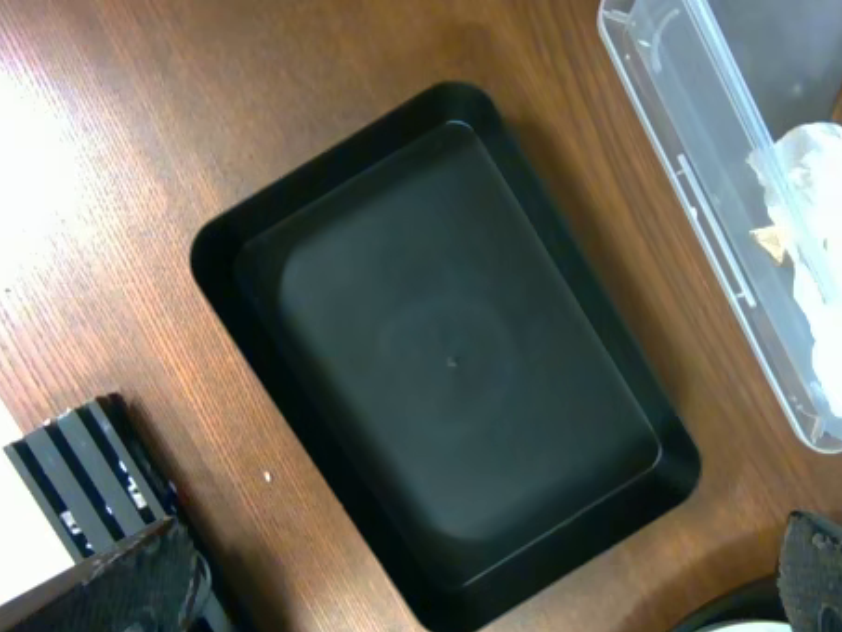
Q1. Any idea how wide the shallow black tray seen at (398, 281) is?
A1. roughly 19.6 cm

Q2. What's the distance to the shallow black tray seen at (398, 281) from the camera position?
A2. roughly 36.4 cm

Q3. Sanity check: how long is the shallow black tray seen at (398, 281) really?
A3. roughly 28.0 cm

